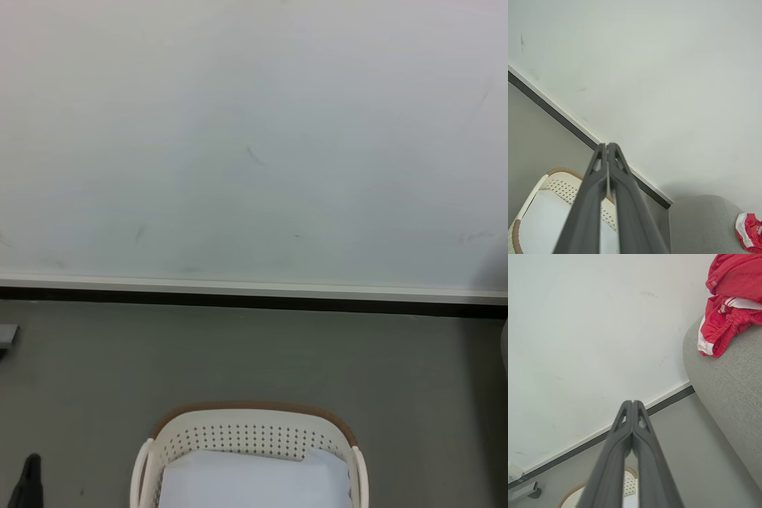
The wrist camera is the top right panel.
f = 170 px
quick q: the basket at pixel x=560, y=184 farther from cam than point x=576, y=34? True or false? False.
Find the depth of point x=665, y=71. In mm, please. 599mm.
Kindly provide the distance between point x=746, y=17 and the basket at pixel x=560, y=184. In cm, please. 69cm.
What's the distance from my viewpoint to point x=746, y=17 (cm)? 52cm.
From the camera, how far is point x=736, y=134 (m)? 0.70m.
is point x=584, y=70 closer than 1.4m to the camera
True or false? True.
